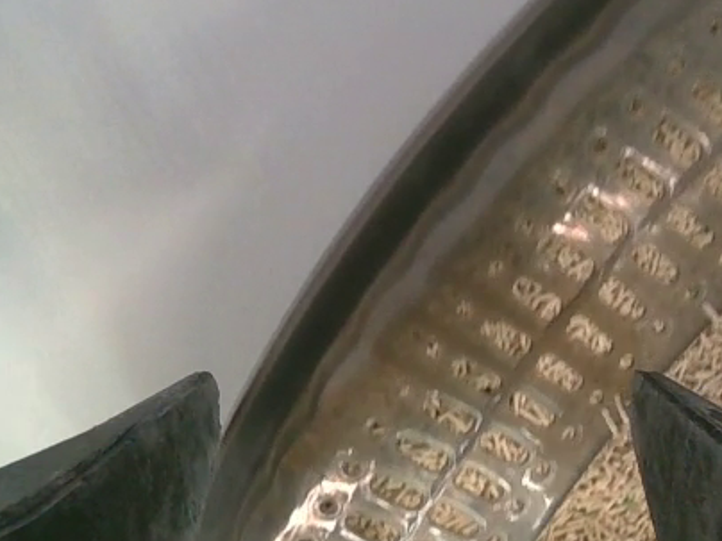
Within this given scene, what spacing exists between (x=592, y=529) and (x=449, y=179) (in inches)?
5.51

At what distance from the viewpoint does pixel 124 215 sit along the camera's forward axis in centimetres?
20.5

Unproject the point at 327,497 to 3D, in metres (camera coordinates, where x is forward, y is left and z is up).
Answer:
(0.144, 0.007, -0.047)

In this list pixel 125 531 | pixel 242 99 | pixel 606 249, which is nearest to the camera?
pixel 125 531

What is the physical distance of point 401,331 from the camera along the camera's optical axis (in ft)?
0.457

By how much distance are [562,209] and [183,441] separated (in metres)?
0.084

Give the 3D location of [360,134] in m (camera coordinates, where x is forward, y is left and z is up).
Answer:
(0.198, 0.000, 0.038)

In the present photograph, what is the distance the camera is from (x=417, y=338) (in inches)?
5.48

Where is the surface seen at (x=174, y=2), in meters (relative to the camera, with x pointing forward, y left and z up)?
(0.193, 0.049, 0.071)

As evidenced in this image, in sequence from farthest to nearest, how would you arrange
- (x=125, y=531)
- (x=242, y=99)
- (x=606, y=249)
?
(x=242, y=99) > (x=606, y=249) > (x=125, y=531)

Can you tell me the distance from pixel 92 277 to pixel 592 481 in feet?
0.527

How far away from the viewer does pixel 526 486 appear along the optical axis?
0.141 m

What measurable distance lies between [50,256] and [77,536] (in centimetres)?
13.1

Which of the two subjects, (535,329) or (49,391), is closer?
(535,329)

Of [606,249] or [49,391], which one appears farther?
[49,391]

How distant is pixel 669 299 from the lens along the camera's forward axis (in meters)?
0.132

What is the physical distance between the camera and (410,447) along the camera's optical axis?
0.141 meters

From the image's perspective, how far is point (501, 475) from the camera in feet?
0.462

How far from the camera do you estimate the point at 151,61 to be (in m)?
0.196

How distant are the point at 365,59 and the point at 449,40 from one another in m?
0.024

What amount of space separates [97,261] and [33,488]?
12.6 centimetres

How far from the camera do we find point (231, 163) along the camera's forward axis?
20.1cm
